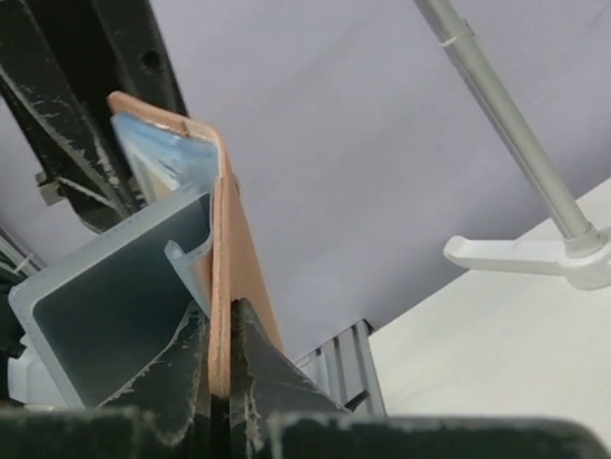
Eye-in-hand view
Estimate the camera's range to pixel [158, 78].
(a) 37.4 cm (b) 65.5 cm (c) 21.3 cm (d) 12.2 cm
(c)
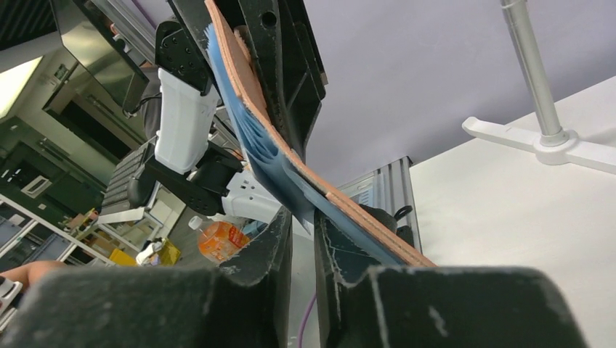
Estimate the camera's range to pixel [367, 126].
(a) 70.3 cm (b) 180.0 cm (c) 112.5 cm (d) 288.0 cm
(a)
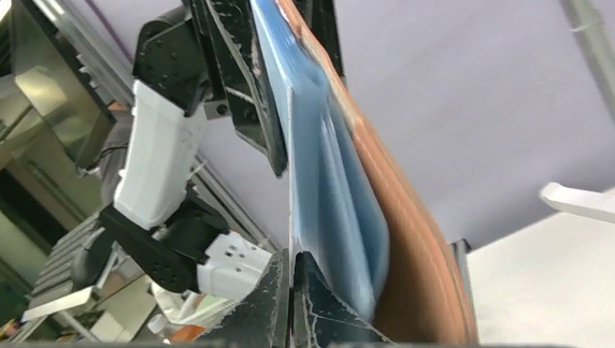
Estimate the camera's range to pixel [73, 112].
(a) 20.4 cm (b) 37.5 cm (c) 68.8 cm
(c)
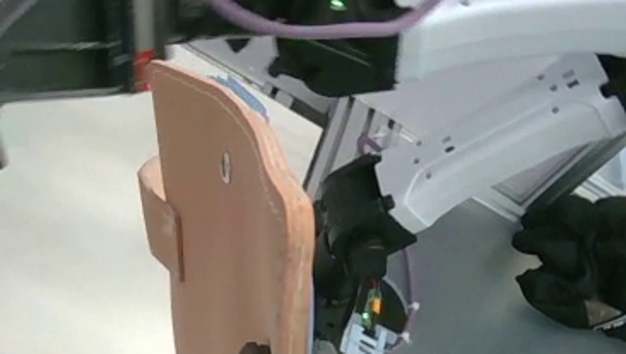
Estimate the camera's range to pixel [372, 295].
(a) 46.5 cm (b) 195.4 cm (c) 121.1 cm (d) 75.1 cm
(d)
